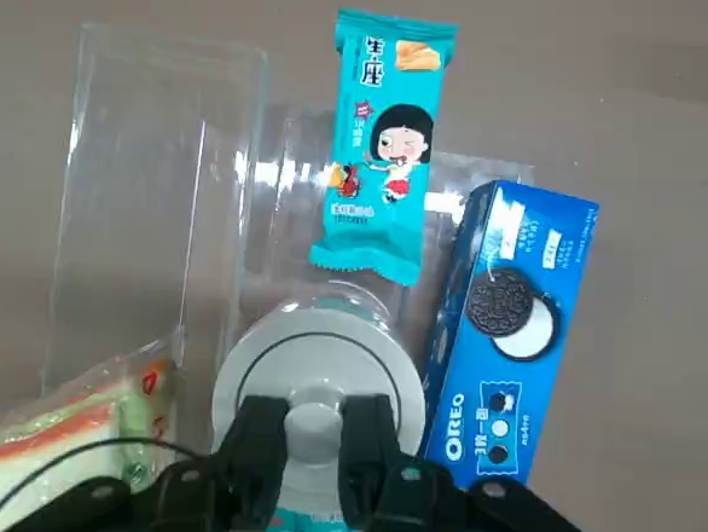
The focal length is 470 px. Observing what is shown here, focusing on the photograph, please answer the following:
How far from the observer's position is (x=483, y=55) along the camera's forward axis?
0.339 meters

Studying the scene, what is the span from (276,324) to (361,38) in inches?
5.50

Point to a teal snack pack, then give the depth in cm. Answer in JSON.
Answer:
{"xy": [381, 145], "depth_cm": 21.4}

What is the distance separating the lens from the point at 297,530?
219mm

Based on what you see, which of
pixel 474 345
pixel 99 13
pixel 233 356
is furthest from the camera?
pixel 99 13

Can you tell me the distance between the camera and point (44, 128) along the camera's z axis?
329 mm

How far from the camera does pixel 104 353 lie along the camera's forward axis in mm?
336

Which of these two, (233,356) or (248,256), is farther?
(248,256)

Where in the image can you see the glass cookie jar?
(335, 296)

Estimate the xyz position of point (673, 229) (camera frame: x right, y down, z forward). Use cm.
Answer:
(23.9, -2.8, 35.0)

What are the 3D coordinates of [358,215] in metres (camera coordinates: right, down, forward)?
(0.002, -0.023, 0.216)

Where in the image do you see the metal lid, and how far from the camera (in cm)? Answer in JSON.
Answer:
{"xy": [319, 354], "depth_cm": 16.1}

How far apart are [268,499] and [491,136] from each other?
0.989 feet

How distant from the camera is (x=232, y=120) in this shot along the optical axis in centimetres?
33.3

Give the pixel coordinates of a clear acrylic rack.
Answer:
(139,181)

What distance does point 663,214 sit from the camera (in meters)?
0.350

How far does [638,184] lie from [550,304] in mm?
155

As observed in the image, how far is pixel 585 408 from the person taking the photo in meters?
0.352

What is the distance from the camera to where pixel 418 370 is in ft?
1.119

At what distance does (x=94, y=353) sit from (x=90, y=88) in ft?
0.624

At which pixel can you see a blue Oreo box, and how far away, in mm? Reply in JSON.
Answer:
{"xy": [508, 327], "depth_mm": 262}

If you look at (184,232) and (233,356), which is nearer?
(233,356)
